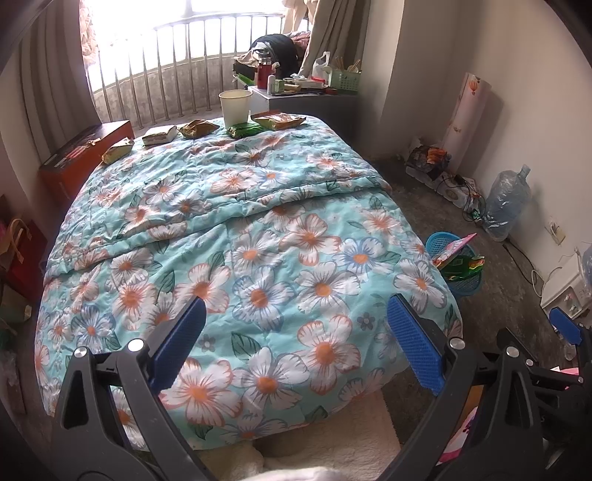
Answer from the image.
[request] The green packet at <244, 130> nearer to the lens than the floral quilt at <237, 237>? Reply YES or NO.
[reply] NO
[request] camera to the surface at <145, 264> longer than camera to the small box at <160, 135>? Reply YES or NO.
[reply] NO
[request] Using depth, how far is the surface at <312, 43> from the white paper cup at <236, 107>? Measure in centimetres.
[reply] 110 cm
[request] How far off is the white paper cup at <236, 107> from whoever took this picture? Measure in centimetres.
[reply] 42 cm
